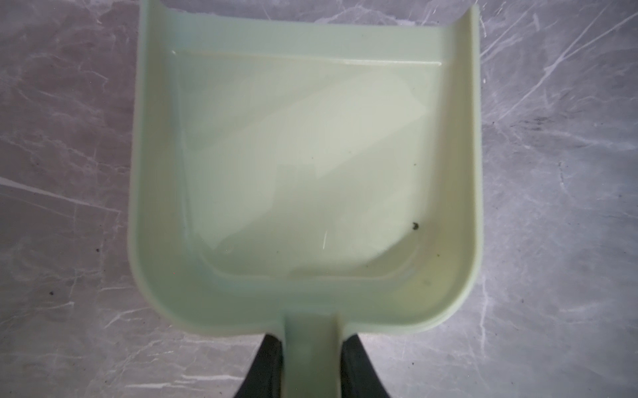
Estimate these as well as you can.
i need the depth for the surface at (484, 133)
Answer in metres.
0.148

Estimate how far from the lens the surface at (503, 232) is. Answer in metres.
0.149

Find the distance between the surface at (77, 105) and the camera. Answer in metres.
0.156

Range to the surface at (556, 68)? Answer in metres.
0.147

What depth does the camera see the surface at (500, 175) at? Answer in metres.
0.148

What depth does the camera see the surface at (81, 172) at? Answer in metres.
0.157

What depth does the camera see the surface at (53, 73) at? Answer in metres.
0.157

